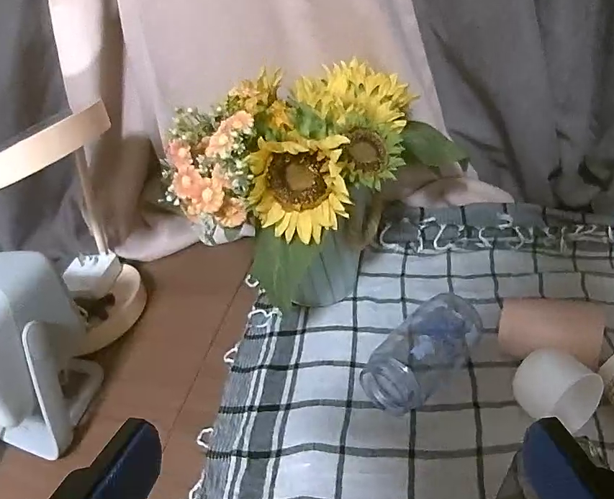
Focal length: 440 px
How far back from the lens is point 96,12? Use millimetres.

506 mm.

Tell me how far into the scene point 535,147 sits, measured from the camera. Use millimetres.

520 mm.

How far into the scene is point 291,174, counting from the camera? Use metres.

0.374 m.

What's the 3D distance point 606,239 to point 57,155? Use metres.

0.719 m.

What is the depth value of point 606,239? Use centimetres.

54.4 cm.

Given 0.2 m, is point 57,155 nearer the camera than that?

Nope.

